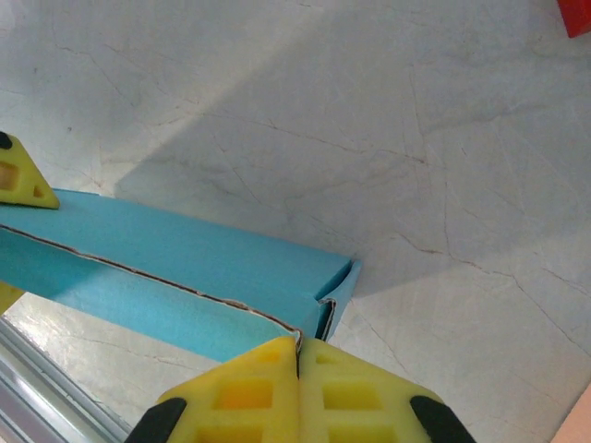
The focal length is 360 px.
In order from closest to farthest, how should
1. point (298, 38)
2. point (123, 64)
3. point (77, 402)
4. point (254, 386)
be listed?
1. point (254, 386)
2. point (298, 38)
3. point (123, 64)
4. point (77, 402)

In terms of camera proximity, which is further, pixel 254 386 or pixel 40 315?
pixel 40 315

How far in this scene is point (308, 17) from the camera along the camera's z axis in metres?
0.232

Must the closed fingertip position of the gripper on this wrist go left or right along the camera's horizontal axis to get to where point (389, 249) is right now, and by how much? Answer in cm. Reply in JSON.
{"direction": "right", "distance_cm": 5.9}

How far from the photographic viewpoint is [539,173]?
0.652 feet

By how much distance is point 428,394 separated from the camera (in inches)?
2.52

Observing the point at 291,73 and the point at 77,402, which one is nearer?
the point at 291,73

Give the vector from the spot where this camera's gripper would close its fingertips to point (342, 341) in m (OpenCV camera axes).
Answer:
(0.031, 0.041, 0.139)

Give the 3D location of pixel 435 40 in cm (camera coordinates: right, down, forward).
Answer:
(8.5, -10.7, 21.1)

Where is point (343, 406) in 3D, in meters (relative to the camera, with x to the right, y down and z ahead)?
(0.010, 0.037, 0.072)

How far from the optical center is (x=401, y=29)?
217 mm

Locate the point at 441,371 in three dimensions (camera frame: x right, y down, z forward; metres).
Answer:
(0.090, 0.089, 0.216)

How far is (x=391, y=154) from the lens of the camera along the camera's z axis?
0.723ft

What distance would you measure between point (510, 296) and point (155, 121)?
0.854ft

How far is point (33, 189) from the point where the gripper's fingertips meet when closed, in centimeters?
13.1

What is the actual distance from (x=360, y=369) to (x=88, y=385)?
11.76 inches

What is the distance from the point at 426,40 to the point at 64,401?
38.1 cm

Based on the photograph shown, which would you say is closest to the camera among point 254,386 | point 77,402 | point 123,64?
point 254,386

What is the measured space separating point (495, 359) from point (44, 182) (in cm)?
24.8

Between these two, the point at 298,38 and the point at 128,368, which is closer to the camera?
the point at 298,38

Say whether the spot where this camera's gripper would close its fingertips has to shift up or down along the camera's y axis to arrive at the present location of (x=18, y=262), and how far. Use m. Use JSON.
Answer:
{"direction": "up", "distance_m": 0.021}

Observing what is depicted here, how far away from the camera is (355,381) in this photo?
70 mm

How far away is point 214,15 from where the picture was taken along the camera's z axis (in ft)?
0.821

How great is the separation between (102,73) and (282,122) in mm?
153

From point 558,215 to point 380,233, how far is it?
0.095m

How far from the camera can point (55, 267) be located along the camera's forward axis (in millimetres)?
114

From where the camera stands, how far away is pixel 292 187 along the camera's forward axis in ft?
0.782
